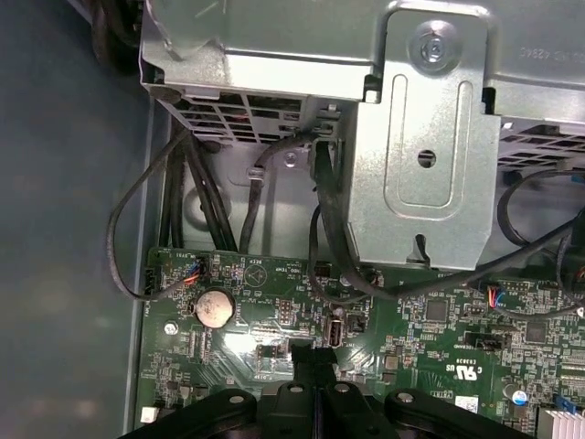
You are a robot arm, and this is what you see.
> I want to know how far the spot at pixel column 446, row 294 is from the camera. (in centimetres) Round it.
Approximately 20 centimetres.
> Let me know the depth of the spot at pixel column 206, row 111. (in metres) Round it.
Approximately 0.15 metres.
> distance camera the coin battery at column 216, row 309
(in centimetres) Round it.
Approximately 20 centimetres.
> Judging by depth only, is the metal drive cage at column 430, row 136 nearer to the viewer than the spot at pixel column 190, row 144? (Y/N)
Y.
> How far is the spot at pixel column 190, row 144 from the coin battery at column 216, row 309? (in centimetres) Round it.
Approximately 9 centimetres.
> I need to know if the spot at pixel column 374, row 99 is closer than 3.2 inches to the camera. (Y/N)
N.
